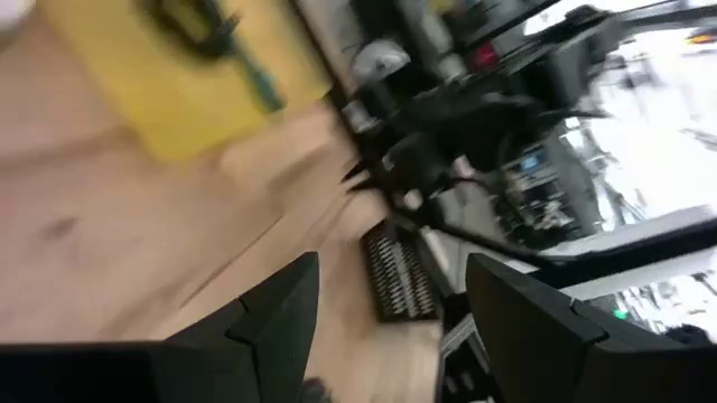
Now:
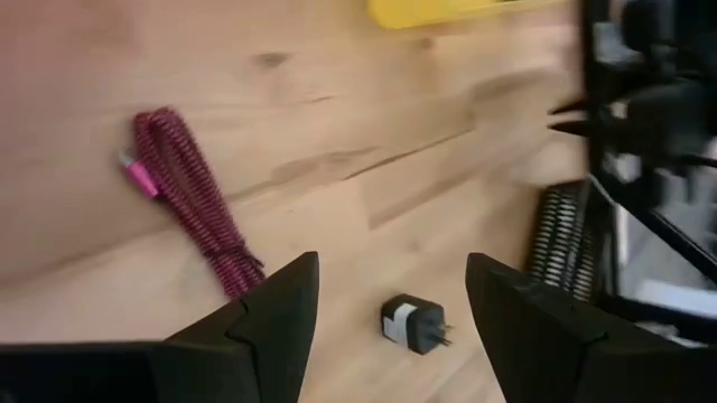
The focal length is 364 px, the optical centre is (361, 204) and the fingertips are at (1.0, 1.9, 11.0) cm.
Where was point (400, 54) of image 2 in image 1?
[196, 177]
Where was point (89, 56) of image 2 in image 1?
out of view
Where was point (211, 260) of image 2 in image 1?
out of view
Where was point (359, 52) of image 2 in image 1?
[155, 189]
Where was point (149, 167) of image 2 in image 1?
out of view
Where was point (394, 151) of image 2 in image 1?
[222, 260]
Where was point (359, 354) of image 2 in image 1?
out of view
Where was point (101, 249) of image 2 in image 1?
out of view
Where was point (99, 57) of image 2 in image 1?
out of view
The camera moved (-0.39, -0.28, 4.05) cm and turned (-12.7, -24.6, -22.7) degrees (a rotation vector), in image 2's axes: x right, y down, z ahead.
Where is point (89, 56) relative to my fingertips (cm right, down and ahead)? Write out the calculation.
Same point in image 1: out of view, so can't triangulate
Depth: about 15.7 cm
Right of the camera: about -11.9 cm
Down from the camera: about -6.5 cm
From the fingertips = (right, down, depth) - fingertips = (-11.9, -6.5, 15.7) - (1.0, 1.9, 11.0) = (-12.9, -8.4, 4.7) cm
Between the fingers? no
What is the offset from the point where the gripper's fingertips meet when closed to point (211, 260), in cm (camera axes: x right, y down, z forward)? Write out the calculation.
Same point in image 1: out of view, so can't triangulate
Depth: about 19.1 cm
Right of the camera = (x - centre x) * depth / focal length = (211 - 361) * 19.1 / 364 = -7.9 cm
Down from the camera = (y - centre y) * depth / focal length = (260 - 204) * 19.1 / 364 = 2.9 cm
From the fingertips = (right, down, depth) - fingertips = (-7.9, 2.9, 19.1) - (1.0, 1.9, 11.0) = (-8.9, 1.0, 8.1) cm
Between the fingers? no
